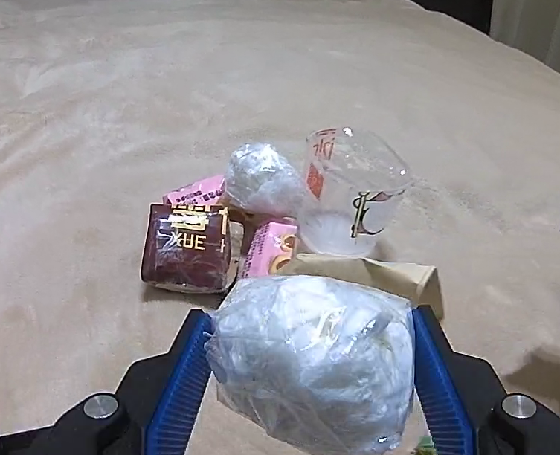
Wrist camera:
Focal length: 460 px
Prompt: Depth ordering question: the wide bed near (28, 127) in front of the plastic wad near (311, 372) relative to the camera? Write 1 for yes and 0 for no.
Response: 0

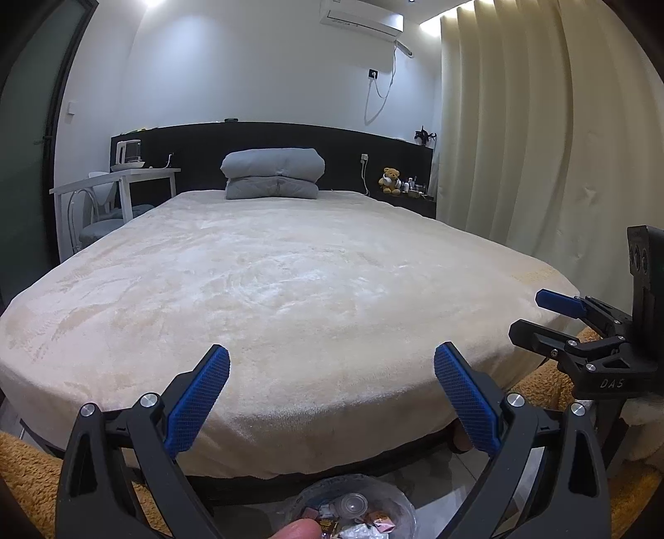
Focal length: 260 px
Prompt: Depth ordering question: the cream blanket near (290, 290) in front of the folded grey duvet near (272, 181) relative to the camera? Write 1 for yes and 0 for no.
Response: 1

